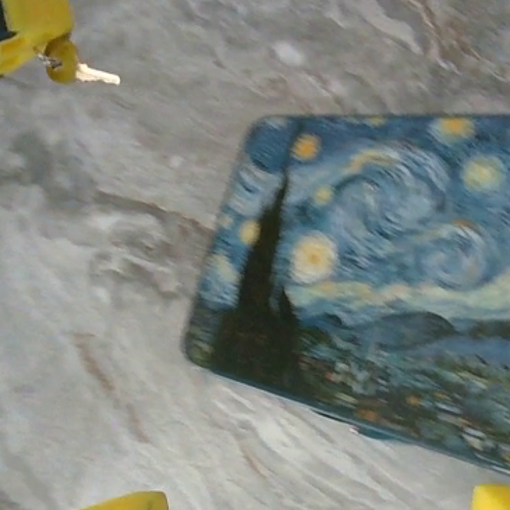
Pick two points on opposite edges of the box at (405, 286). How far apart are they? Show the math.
Physical size: about 12.9 cm
Endpoints: (370, 435), (446, 116)
Size in pixels = sqrt((446 - 370)^2 + (435 - 116)^2) = 328 px
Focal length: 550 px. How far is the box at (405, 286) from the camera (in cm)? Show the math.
Depth = focal length * physical size / size in pixels = 550 * 12.9 / 328 = 21.6 cm
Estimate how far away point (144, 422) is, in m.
0.362
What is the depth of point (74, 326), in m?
0.422
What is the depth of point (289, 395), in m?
0.225
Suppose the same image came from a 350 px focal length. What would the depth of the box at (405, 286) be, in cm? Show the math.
Depth = focal length * physical size / size in pixels = 350 * 12.9 / 328 = 13.8 cm
